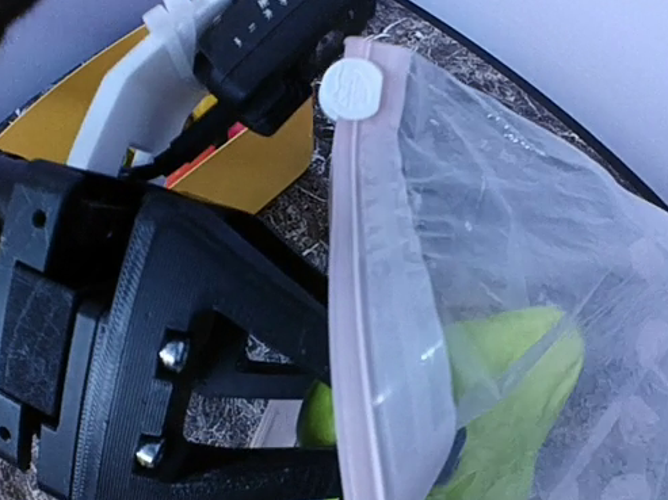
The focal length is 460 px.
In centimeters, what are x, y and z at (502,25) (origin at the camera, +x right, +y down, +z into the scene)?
(19.1, -26.4, 47.3)

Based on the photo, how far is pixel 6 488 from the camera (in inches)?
12.70

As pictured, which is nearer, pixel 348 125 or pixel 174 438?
pixel 174 438

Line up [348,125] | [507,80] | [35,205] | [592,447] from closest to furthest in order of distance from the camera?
[35,205], [348,125], [592,447], [507,80]

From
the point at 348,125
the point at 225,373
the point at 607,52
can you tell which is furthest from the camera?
the point at 607,52

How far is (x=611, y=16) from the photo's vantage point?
1.128 ft

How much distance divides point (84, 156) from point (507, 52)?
51.6cm

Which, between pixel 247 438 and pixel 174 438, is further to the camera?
pixel 247 438

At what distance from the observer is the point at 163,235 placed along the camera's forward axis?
0.243 feet

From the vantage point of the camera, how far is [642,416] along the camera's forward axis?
0.298m

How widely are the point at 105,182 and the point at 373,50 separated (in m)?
0.072

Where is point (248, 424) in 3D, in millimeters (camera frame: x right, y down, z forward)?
(-67, 134, 337)

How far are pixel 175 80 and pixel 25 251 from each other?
0.198 feet

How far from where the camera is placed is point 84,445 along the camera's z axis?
0.074 metres

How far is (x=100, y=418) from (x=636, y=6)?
46.5cm

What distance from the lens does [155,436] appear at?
3.19 inches

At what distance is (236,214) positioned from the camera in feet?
0.500

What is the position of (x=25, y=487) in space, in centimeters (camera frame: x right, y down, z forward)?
(-28.8, 21.0, 32.3)

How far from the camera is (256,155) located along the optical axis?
0.345m

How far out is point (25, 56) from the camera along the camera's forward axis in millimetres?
539

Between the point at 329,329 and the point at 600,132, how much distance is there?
47.5 cm

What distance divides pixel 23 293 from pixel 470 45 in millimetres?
552

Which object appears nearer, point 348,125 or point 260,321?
point 260,321
